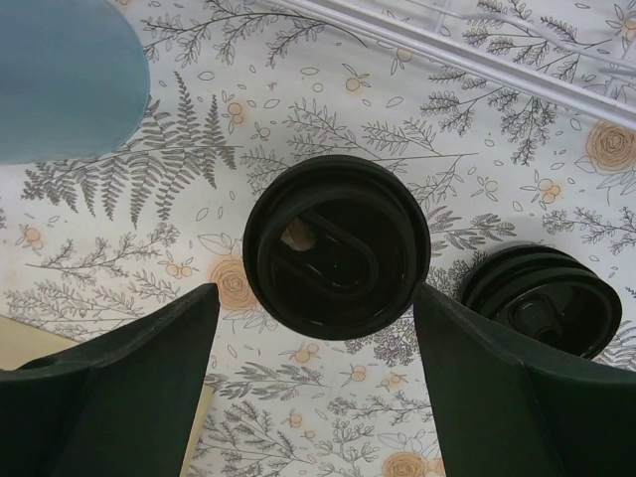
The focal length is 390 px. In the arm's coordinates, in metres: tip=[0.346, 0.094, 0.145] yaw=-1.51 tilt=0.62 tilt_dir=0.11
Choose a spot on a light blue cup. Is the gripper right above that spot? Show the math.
Light blue cup: pixel (74, 65)
Going straight down, the gripper lands at: (317, 270)
Error right in the picture ≈ -0.115 m
Error up in the picture ≈ 0.090 m
Picture right, in the arm's axes = (cos(yaw), sin(yaw)) = (cos(-1.51), sin(-1.51)) = (0.061, -0.998)
Picture up, in the arm's axes = (-sin(yaw), cos(yaw)) = (0.998, 0.061)
Move = error right × picture right + error up × picture up = -0.115 × (0.061, -0.998) + 0.090 × (0.998, 0.061) = (0.083, 0.120) m
New position = tip + move = (0.346, 0.094) + (0.083, 0.120) = (0.429, 0.214) m
Length of the move = √(0.083² + 0.120²) = 0.146 m
Lined up (within 0.02 m)? 0.146 ≥ 0.02, so no
